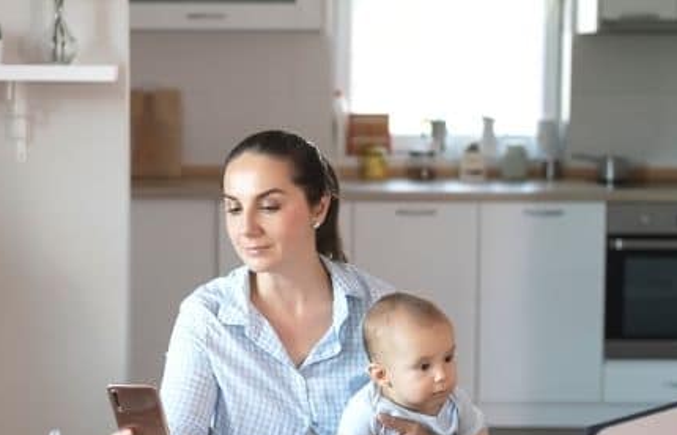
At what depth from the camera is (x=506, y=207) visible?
5.56m

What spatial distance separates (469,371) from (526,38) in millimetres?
1416

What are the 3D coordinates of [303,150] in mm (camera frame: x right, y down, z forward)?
(-57, -108, 2553)

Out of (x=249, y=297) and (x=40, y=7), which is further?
(x=40, y=7)

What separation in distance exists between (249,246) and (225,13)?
132 inches

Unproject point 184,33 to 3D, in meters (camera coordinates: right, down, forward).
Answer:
(-0.58, -0.69, 5.97)

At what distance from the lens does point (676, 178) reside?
6.13 meters

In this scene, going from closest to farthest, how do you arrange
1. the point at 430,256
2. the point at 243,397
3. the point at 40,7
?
the point at 243,397 < the point at 40,7 < the point at 430,256

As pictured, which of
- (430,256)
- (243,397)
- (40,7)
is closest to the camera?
(243,397)

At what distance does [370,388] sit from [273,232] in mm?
304

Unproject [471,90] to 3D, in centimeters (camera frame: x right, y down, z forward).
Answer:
(52, -50, 629)

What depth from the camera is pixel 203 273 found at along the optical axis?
5515 millimetres

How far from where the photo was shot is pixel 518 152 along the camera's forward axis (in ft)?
19.7

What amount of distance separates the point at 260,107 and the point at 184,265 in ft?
2.77

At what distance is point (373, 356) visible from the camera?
2.33 metres

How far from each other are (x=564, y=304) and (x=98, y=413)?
2.39 metres

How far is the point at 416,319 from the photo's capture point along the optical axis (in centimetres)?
228

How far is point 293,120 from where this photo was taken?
608 cm

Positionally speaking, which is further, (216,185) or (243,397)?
(216,185)

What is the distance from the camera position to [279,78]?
605 cm

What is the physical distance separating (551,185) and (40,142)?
267cm

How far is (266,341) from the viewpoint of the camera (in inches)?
98.5

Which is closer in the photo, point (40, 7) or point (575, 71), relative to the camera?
point (40, 7)
